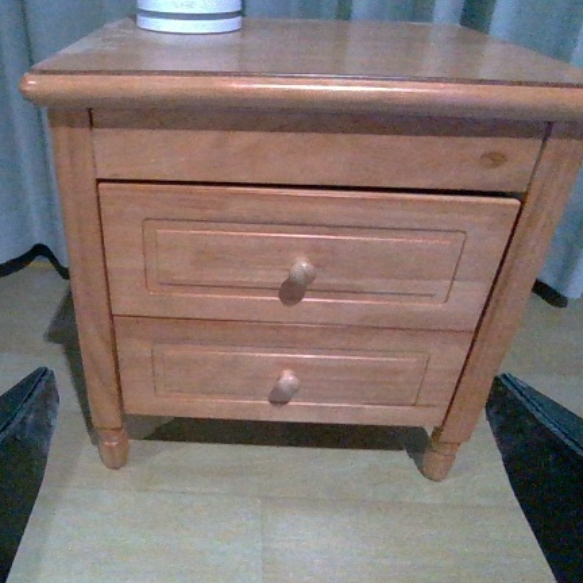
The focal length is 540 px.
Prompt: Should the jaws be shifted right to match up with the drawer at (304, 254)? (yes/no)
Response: yes

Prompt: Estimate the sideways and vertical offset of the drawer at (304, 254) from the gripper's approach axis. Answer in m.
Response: Right 0.06 meters, down 0.15 meters.

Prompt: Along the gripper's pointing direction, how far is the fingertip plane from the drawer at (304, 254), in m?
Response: 0.34 meters.

